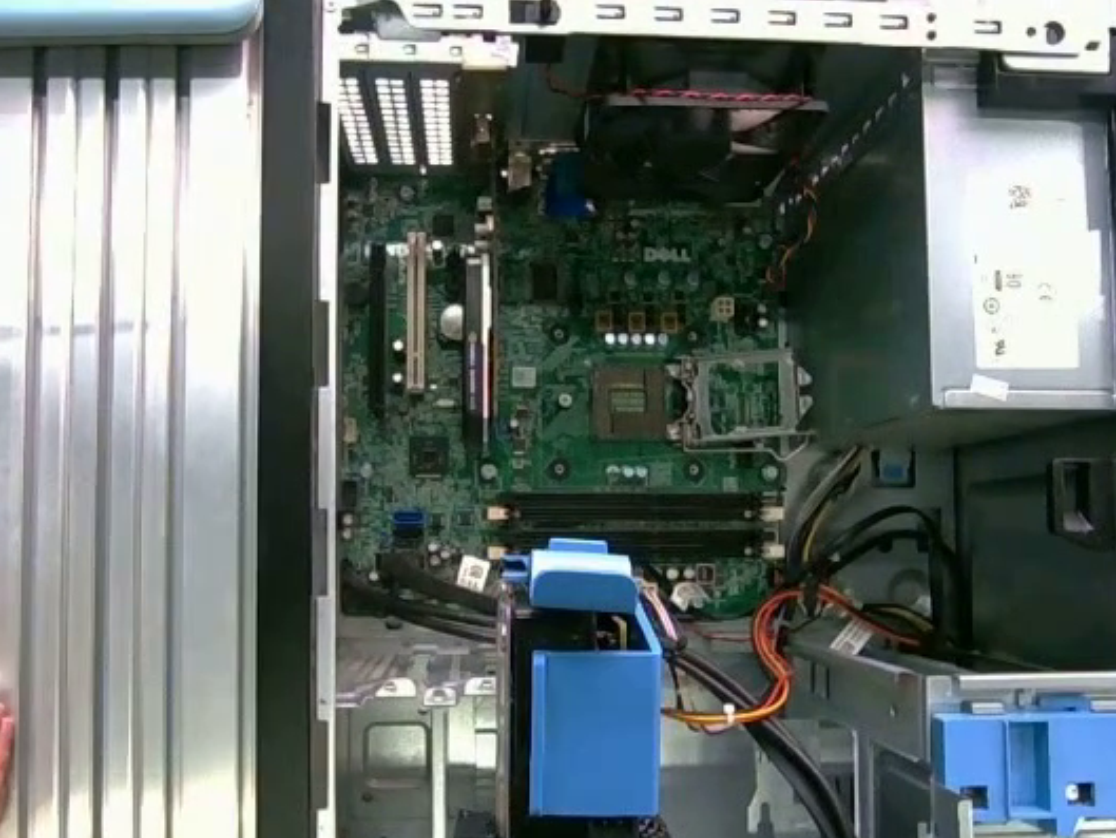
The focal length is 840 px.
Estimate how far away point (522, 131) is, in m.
0.415
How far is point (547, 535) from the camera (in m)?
0.453
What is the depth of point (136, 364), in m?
0.465
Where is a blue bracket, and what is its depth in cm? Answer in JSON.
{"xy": [1057, 765], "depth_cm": 31.0}
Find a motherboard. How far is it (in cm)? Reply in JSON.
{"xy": [566, 370], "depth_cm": 46.1}
